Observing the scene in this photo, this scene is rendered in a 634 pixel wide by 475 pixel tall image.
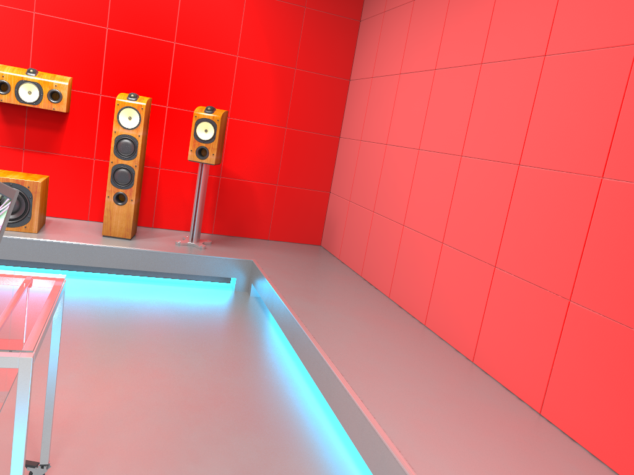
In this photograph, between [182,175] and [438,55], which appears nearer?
[438,55]

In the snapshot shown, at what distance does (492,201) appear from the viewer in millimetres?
2739

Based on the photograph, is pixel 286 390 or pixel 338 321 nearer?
pixel 286 390

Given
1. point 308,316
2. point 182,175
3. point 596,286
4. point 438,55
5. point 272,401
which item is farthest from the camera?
point 182,175

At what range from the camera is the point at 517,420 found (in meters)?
2.20

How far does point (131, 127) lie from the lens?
3.87 metres

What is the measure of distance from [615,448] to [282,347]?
1773mm

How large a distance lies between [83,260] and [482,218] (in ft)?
8.55

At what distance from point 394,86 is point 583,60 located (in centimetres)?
181

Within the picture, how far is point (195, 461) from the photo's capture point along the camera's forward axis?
78.3 inches

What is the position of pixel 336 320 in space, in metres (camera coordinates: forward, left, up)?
(3.04, -0.11, -0.46)

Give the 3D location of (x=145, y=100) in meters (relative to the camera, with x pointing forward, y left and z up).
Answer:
(3.88, 1.22, 0.97)

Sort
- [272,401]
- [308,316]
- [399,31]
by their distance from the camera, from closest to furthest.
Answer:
[272,401] < [308,316] < [399,31]

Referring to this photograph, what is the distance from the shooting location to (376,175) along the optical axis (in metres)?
4.08

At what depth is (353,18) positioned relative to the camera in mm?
4697

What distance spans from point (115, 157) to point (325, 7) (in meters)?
2.15

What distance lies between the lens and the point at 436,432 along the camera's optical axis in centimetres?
199

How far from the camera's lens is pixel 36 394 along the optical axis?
2.24m

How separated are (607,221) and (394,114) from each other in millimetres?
2079

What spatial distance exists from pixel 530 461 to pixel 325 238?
3222mm

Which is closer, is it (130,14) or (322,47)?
(130,14)

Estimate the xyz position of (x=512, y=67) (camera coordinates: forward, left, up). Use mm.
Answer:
(2699, -963, 839)

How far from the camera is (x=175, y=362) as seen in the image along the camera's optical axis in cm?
276
